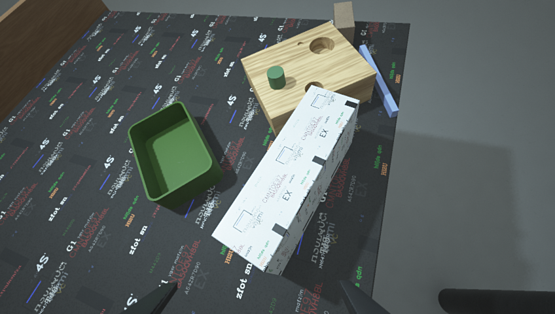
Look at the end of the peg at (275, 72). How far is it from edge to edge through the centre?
roughly 2.7 cm
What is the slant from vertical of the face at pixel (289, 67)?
roughly 90 degrees
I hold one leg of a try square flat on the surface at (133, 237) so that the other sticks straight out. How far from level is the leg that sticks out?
roughly 90 degrees
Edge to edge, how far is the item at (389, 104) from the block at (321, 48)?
roughly 1.7 cm
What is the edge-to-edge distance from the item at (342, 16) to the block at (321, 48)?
roughly 0.7 cm
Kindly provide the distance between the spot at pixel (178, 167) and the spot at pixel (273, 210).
roughly 23.8 cm
